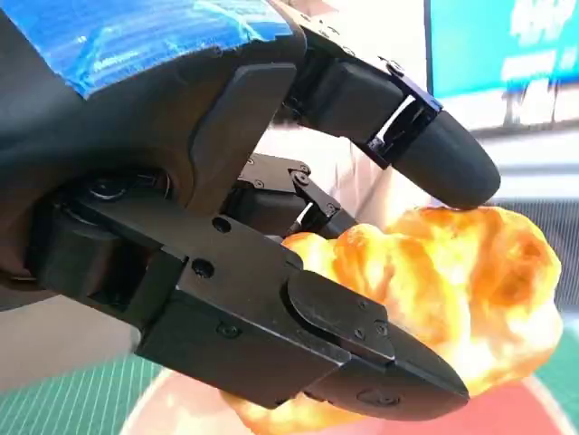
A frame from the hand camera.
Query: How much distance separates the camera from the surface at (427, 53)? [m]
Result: 0.942 meters.
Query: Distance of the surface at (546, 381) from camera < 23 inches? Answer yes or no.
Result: Yes.
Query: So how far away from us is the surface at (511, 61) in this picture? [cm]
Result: 88.6 centimeters.
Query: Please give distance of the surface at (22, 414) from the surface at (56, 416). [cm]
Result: 3.6 centimeters.
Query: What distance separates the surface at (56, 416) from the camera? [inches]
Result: 12.2 inches.
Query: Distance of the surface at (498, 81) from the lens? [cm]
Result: 90.7 centimeters.
